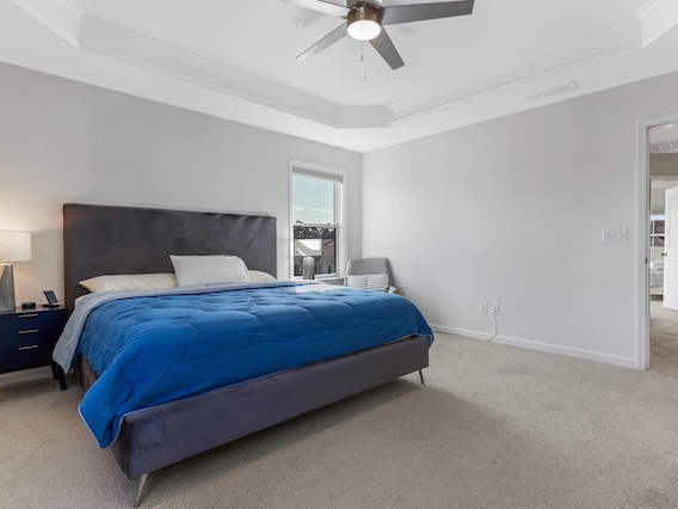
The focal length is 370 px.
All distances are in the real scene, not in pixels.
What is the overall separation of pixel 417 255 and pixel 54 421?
13.1ft

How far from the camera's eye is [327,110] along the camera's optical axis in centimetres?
426

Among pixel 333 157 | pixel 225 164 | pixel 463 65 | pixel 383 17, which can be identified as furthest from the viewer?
pixel 333 157

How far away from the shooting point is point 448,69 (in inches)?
136

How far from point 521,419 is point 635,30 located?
286cm

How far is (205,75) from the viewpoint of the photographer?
10.8ft

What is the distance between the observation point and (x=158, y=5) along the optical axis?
8.25 ft

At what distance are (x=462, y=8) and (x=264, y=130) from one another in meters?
2.82

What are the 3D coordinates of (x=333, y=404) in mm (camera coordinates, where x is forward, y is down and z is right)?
(2515, 1014, -37)

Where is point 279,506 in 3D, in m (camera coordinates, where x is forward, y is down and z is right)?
(1.53, 1.04, -0.24)

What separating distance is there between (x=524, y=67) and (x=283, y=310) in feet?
9.83

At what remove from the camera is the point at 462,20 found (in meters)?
2.71

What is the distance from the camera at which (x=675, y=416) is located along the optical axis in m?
2.34

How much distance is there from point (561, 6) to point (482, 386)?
2753 millimetres

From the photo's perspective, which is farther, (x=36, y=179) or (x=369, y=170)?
(x=369, y=170)

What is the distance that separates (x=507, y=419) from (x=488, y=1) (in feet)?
8.91

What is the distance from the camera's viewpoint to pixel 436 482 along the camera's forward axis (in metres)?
1.69

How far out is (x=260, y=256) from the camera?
4262mm

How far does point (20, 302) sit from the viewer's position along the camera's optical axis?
2934 millimetres

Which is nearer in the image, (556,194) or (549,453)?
(549,453)

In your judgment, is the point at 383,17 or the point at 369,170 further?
the point at 369,170

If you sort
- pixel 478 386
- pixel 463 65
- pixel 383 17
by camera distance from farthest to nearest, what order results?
pixel 463 65
pixel 478 386
pixel 383 17

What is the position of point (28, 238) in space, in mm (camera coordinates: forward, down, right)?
(2724, -118, -2304)
